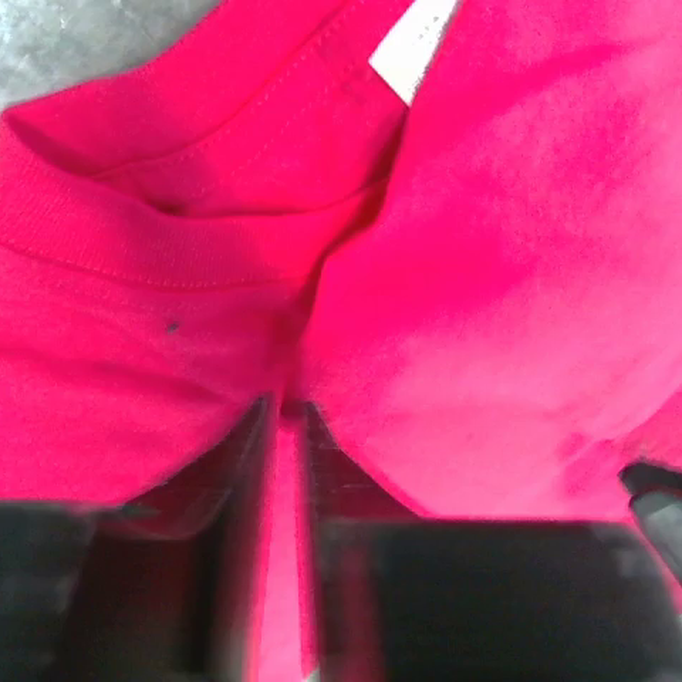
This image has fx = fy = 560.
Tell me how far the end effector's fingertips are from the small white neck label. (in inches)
3.5 inches
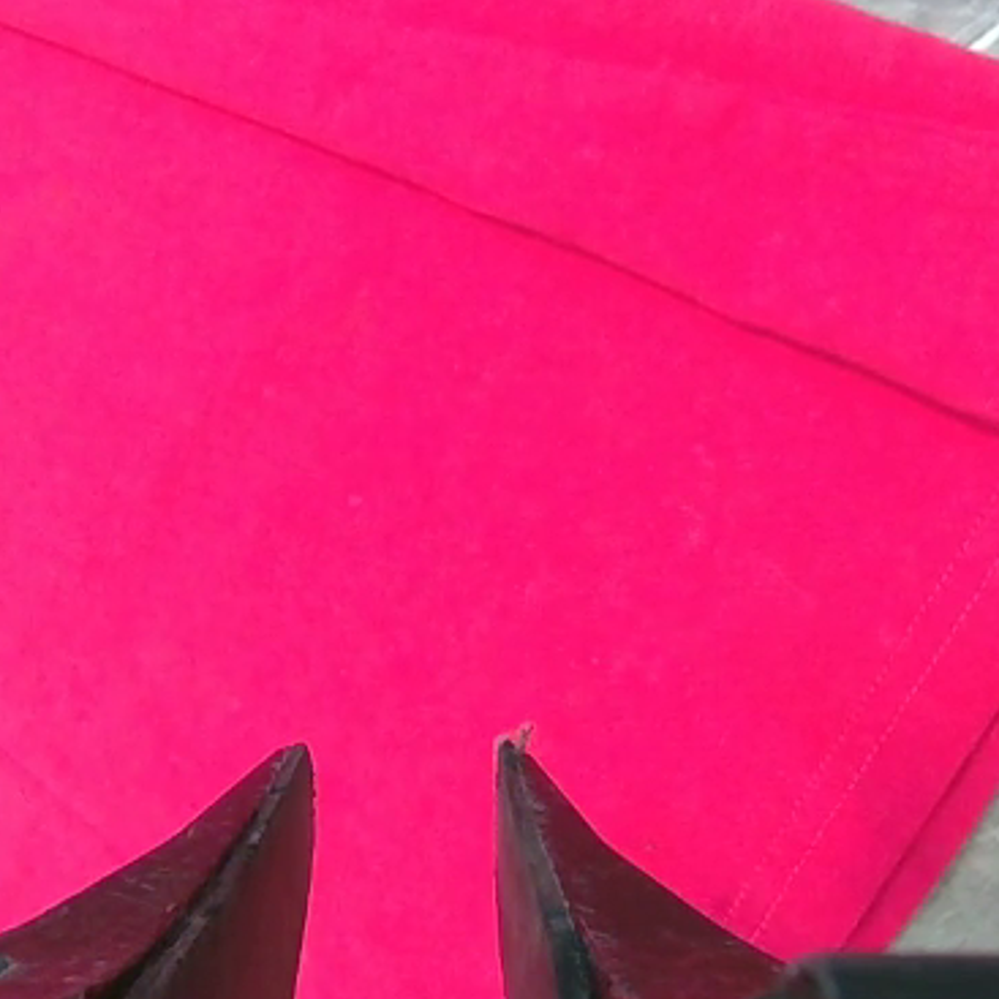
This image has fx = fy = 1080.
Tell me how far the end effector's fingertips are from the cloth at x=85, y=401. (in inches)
6.9 inches
